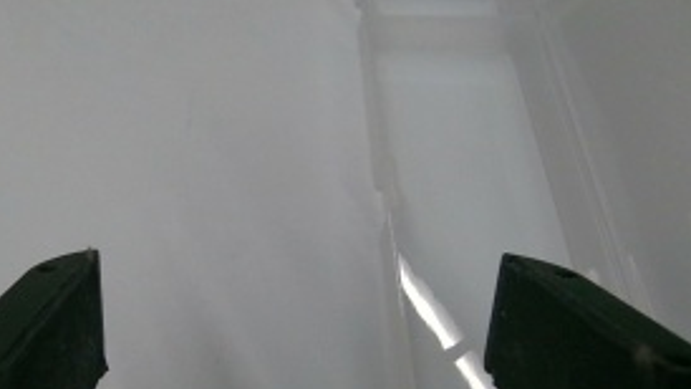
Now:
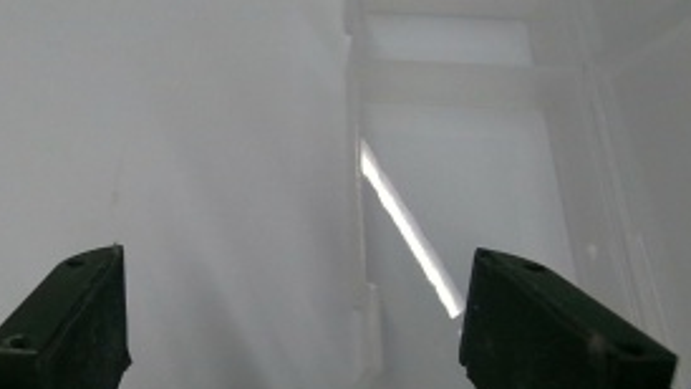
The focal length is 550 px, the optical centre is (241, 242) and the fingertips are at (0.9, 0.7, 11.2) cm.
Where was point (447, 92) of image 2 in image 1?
[437, 42]
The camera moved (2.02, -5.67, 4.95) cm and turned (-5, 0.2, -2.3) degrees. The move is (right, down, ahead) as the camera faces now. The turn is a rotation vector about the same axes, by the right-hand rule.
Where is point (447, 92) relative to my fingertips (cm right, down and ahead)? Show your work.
Same point in image 1: (437, 42)
Lens distortion: small
Corrected for the turn = (437, 42) rotated by (5, -0.2, 2.3) degrees = (451, -6)
Parallax in y = -6 - 92 = -98 px
Pixels from centre = -6 - 242 = -248 px
Depth = (focal length * move down - pixels from centre * move ahead) / parallax = (550 * (-5.67) - (-248) * 4.95) / (-98) = (-3118.5 - (-1227.6)) / (-98) = -1890.9 / (-98) = 19.3 cm
Right of the camera = (x - centre x) * depth / focal length = (447 - 241) * 19.3 / 550 = 7.2 cm
Down from the camera = (y - centre y) * depth / focal length = (92 - 242) * 19.3 / 550 = -5.3 cm
From the fingertips = (right, down, depth) - fingertips = (7.2, -5.3, 19.3) - (0.9, 0.7, 11.2) = (6.3, -6.0, 8.1) cm
If I closed now, would that point be between the fingertips? no
